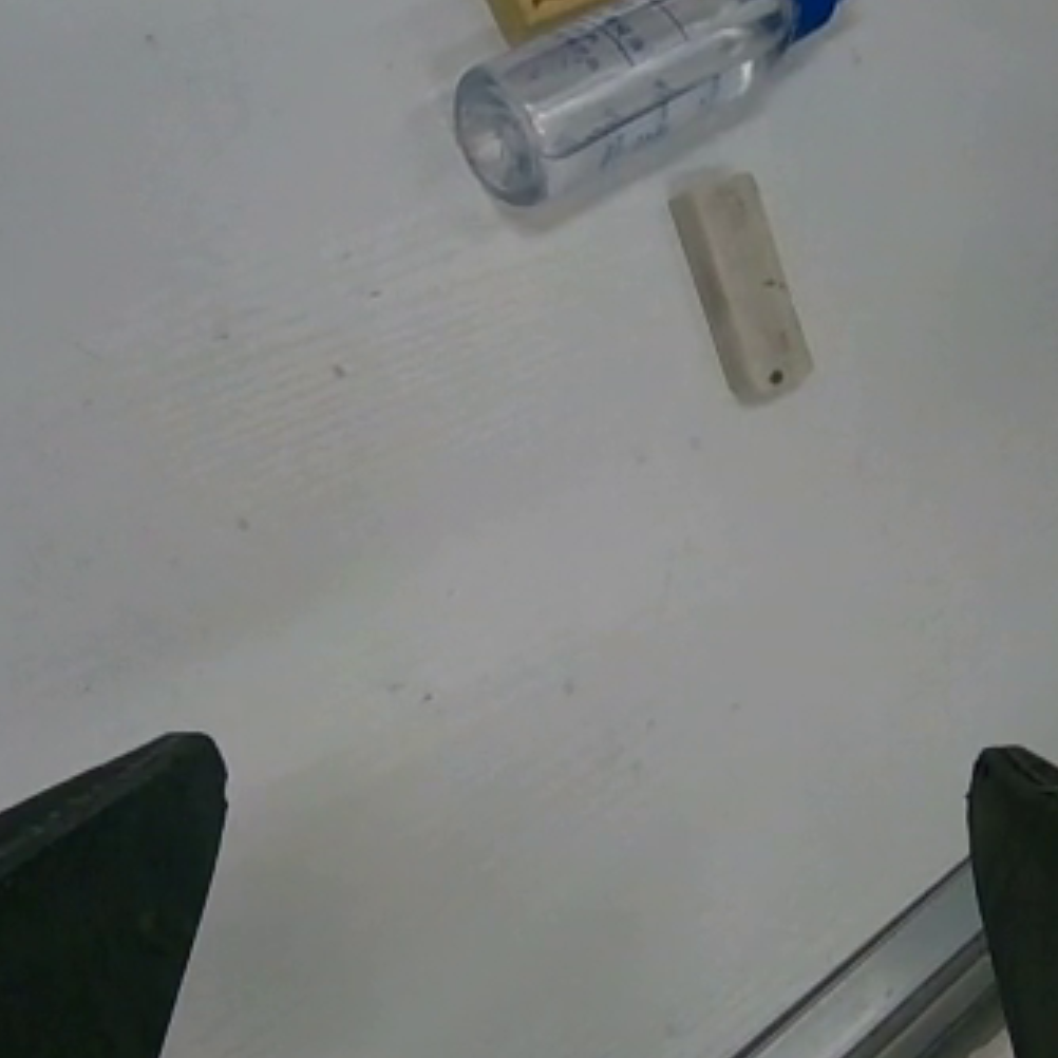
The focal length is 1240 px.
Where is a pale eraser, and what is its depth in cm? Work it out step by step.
Location: (720, 216)
Edge pixels: (708, 183), (778, 393)
Size in the image = √((778 - 708)² + (393 - 183)²) = 221 px
Physical size ≈ 5.5 cm
Distance = focal length · physical size / size in the image = 1240 · 5.5 / 221 = 30.9 cm
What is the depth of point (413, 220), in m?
0.276
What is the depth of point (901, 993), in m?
0.351
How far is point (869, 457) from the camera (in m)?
0.345
